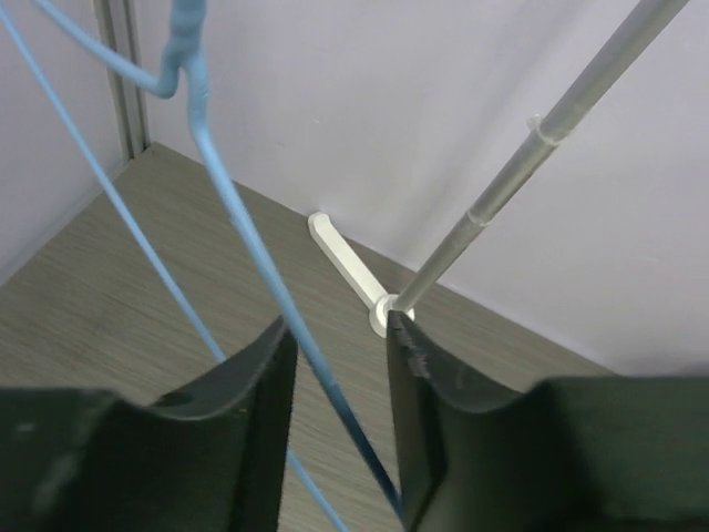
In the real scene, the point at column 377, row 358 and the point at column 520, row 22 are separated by forty-one centimetres, point to point.
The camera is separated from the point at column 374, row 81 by forty-six centimetres.
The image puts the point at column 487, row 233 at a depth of fifty-seven centimetres.
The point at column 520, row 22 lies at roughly thirty-seven centimetres from the camera.
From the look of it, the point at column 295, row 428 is fifty centimetres from the camera.
